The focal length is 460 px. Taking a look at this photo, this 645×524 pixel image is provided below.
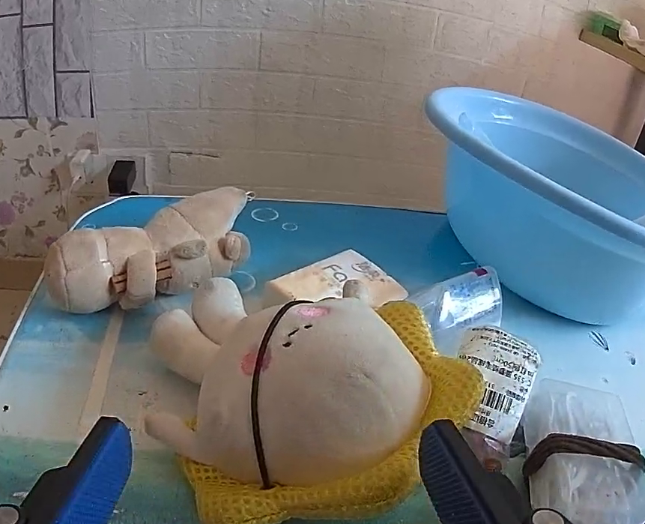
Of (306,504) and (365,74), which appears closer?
(306,504)

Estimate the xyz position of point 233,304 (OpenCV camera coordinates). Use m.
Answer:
(-0.038, 0.018, 0.193)

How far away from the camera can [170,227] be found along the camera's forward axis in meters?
0.225

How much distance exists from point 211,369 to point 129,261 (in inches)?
3.49

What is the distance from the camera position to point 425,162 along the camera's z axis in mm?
864

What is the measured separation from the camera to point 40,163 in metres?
0.784

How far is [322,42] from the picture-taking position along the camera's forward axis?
71.4 cm

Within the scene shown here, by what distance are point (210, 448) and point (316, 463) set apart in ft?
0.117

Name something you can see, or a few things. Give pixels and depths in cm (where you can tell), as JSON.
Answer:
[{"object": "yellow mesh bag", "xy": [376, 483]}, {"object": "round cream plush toy", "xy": [316, 393], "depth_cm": 13.5}, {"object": "wall socket", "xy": [114, 176], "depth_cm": 76.1}, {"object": "labelled packet", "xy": [503, 378], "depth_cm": 18.5}]

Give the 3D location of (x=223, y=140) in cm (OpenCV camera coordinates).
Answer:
(-17.6, -22.4, 80.6)

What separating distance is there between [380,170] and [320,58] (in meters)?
0.247

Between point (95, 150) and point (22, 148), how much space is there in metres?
0.166

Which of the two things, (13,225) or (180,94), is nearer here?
(180,94)

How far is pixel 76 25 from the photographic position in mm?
636

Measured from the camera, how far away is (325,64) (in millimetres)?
737

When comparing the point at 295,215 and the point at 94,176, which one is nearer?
the point at 295,215

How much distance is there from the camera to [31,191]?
0.819 m

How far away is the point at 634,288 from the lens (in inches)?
9.39
